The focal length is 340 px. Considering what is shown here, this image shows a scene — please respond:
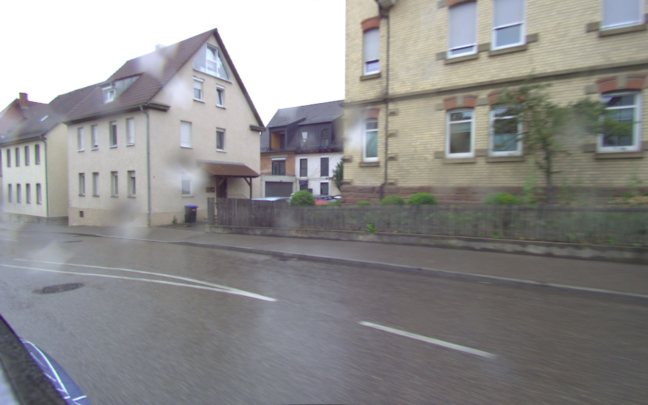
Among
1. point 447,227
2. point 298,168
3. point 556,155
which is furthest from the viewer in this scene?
point 298,168

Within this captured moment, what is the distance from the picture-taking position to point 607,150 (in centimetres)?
860

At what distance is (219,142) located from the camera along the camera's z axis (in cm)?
2332

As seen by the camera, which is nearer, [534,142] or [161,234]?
[534,142]

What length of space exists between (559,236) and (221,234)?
38.9 ft

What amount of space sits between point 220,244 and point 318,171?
24.4m

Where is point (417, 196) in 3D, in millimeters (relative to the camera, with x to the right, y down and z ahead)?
(2792, -138, 9503)

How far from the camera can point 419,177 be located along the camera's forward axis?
10986 mm

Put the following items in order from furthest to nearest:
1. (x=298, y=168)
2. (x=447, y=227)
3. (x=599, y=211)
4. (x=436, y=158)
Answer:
1. (x=298, y=168)
2. (x=436, y=158)
3. (x=447, y=227)
4. (x=599, y=211)

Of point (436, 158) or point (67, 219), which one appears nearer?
point (436, 158)

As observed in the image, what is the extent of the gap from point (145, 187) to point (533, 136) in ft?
61.4

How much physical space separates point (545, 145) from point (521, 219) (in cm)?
264

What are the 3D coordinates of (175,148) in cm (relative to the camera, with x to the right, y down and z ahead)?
(-857, -308, 2014)

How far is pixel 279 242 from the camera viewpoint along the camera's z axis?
11.3 meters

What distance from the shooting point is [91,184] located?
73.5 feet

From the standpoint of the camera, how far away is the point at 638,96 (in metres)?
8.26

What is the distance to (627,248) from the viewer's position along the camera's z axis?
6.22 metres

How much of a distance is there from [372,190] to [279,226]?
362cm

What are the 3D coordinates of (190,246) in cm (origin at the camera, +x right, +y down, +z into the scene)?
(-474, 160, 1243)

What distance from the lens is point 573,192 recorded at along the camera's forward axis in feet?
27.8

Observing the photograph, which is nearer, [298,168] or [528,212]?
[528,212]

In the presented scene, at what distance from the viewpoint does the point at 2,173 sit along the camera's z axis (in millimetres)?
36353

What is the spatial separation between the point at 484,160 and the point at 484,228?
292 centimetres
